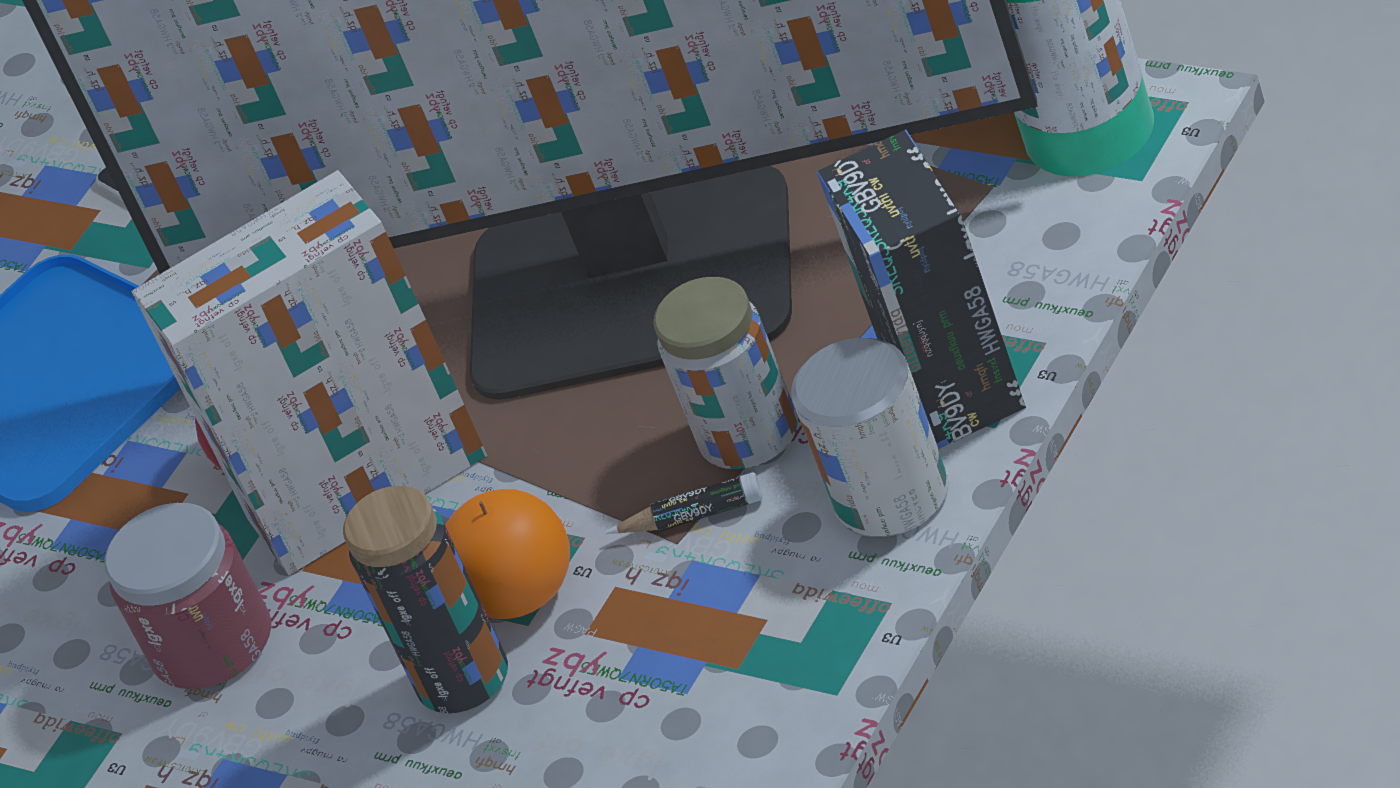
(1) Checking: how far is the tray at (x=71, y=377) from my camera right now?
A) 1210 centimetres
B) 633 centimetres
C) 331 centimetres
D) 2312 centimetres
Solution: C
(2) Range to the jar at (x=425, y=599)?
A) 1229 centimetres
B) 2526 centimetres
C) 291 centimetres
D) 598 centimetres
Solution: C
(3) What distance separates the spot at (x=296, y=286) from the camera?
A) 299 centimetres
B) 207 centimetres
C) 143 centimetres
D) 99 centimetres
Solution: A
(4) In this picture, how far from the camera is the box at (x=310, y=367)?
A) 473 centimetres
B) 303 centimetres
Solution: B
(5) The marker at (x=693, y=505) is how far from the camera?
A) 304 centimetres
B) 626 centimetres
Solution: A
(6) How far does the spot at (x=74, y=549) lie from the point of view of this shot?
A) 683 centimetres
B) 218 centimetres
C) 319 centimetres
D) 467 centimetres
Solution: C
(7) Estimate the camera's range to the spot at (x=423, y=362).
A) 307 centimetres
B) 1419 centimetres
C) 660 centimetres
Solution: A
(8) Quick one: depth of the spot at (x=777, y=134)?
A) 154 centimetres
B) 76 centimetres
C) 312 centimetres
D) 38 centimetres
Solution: C
